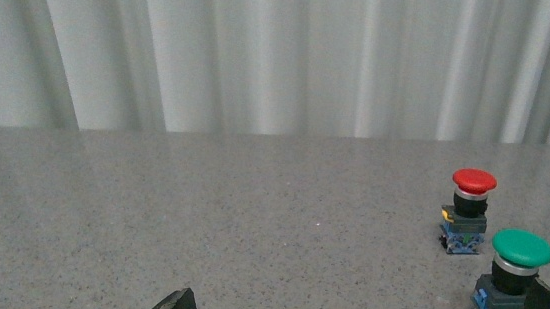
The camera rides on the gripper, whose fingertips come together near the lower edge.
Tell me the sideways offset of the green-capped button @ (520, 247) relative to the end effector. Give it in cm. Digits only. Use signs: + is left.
-12.6
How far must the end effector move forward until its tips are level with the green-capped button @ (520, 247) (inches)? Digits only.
5.5
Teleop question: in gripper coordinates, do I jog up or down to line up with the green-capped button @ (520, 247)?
down
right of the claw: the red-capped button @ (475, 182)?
Yes
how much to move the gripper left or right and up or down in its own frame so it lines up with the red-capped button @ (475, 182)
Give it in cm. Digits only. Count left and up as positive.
-13.2, -8.2
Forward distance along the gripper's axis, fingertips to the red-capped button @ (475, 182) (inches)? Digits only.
9.5
